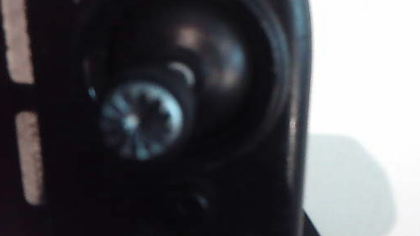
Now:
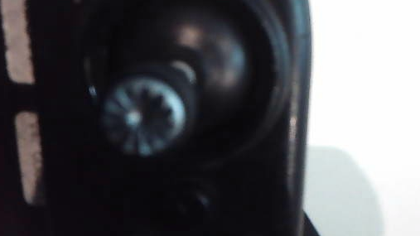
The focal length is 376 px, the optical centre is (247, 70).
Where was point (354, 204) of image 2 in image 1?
[364, 192]
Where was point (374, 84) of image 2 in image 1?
[384, 69]
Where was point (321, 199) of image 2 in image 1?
[330, 186]
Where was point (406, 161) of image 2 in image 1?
[418, 147]
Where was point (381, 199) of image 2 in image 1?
[393, 186]
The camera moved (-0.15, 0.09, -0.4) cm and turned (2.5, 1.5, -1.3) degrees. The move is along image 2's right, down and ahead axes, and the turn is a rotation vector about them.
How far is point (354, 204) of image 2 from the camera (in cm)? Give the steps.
In image 1: (364, 192)
Lens distortion: small
With the camera's turn undone = (364, 192) rotated by (-2.5, -1.5, 1.3) degrees = (352, 212)
Shift in y = 212 - 204 = 8 px, too small to triangulate
Estimated depth ~ 12.0 cm
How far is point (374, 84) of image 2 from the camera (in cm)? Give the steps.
In image 1: (384, 69)
Lens distortion: small
With the camera's turn undone = (384, 69) rotated by (-2.5, -1.5, 1.3) degrees = (373, 88)
Shift in y = 88 - 84 = 4 px, too small to triangulate
Estimated depth ~ 10.7 cm
